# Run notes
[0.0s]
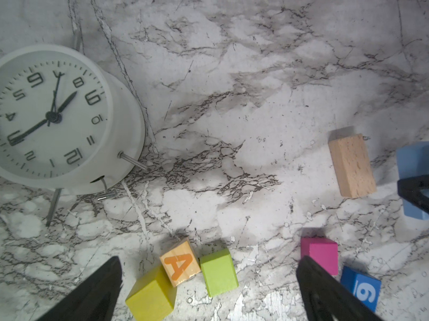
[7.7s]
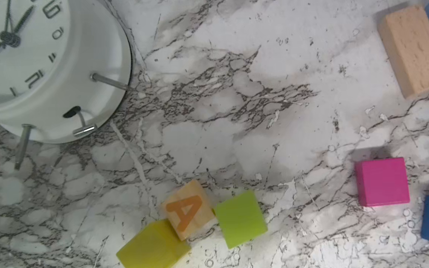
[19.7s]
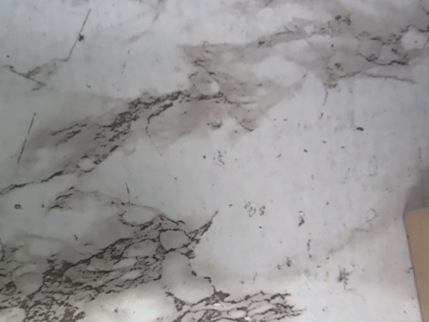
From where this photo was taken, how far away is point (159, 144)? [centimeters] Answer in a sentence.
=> Its depth is about 16.0 centimetres.
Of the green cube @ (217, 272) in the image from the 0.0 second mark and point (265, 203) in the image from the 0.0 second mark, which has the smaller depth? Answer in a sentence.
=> The green cube @ (217, 272) in the image from the 0.0 second mark is the nearer one.
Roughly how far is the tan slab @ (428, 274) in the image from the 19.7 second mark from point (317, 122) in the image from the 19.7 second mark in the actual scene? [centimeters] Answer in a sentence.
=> They're about 8.2 centimetres apart.
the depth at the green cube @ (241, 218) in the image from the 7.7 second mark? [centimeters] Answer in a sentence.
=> It's 17.2 centimetres away.
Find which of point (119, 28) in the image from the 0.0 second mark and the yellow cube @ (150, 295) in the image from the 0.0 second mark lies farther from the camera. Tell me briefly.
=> Probably point (119, 28) in the image from the 0.0 second mark.
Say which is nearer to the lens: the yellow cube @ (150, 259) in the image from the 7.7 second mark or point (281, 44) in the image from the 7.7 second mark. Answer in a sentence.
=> That's the yellow cube @ (150, 259) in the image from the 7.7 second mark.
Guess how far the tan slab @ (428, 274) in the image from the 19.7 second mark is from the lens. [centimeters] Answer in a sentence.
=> Its depth is about 18.1 centimetres.
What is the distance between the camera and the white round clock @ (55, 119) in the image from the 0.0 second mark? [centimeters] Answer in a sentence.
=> I'd say 13.5 centimetres.
